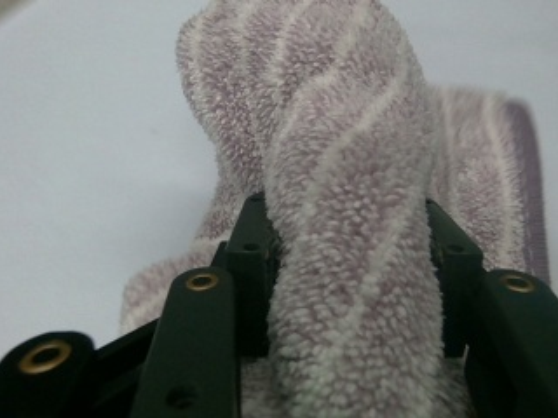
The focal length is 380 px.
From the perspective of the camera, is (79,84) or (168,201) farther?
(79,84)

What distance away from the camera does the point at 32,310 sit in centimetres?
13.6

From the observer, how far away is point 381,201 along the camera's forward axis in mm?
75

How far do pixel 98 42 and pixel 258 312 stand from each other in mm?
196

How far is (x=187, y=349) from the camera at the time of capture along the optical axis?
5.6cm

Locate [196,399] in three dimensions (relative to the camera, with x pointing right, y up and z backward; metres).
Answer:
(-0.010, -0.024, -0.048)

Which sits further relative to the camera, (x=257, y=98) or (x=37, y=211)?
(x=37, y=211)

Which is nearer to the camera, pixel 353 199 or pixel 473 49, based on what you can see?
pixel 353 199

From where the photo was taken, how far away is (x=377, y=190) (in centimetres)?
7.6

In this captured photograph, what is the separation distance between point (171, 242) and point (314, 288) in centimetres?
8.9

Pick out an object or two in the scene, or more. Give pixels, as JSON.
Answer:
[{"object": "towel", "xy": [339, 112]}]

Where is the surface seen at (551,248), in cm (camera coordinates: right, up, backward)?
(10.0, -1.4, -13.1)

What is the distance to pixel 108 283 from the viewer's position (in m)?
0.139

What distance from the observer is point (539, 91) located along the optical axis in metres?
0.169

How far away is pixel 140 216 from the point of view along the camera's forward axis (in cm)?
15.2

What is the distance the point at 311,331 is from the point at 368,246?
0.062ft

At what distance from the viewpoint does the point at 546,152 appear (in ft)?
0.497

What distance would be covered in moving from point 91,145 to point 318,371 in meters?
0.152
